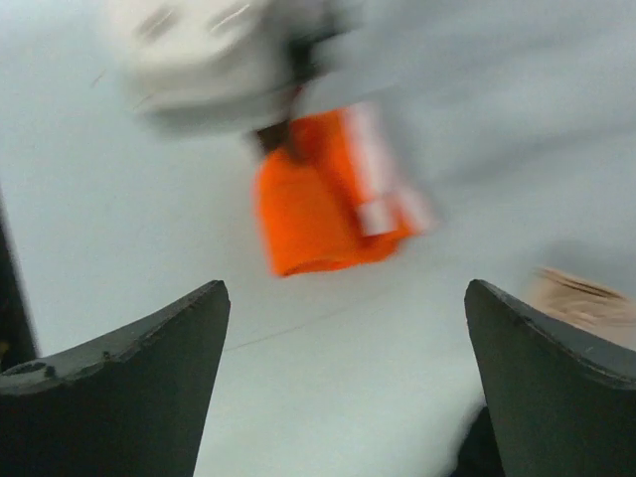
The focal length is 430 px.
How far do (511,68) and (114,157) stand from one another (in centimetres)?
33.4

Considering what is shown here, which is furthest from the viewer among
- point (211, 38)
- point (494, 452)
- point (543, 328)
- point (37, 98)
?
point (37, 98)

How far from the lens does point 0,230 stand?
0.967 ft

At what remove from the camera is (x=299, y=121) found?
12.28 inches

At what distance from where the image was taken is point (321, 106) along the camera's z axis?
0.339 meters

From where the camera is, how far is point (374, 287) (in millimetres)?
309

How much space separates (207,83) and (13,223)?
239 millimetres

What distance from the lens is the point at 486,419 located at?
0.882 feet

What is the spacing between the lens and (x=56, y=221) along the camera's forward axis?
0.982 ft

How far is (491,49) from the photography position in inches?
14.53

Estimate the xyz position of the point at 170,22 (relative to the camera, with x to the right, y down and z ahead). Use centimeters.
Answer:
(-4.4, -6.5, 13.1)

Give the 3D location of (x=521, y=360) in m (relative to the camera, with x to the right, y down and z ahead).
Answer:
(0.049, 0.029, 0.099)

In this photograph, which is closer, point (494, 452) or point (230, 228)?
point (494, 452)

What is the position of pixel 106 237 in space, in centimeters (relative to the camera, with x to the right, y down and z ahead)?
(-14.3, -0.1, 30.0)

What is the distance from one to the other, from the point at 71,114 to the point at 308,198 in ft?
0.602

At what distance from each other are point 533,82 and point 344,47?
171 mm

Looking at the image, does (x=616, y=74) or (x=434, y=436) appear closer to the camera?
(x=434, y=436)

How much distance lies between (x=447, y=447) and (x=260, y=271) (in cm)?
17.8

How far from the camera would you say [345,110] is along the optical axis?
1.078ft

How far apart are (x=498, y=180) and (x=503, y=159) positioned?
2.0cm

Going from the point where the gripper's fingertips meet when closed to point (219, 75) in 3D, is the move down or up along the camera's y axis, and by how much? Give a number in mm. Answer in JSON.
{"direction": "up", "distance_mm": 67}

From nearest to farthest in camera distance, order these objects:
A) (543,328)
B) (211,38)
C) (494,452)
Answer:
(543,328)
(211,38)
(494,452)

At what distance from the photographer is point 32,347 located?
280 mm

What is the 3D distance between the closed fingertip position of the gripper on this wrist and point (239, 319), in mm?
164

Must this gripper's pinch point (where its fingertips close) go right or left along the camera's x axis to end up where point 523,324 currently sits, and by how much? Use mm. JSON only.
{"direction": "right", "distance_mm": 39}

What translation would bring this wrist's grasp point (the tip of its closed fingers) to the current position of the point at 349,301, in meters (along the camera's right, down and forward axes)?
(0.013, 0.027, 0.156)

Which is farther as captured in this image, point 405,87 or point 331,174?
point 405,87
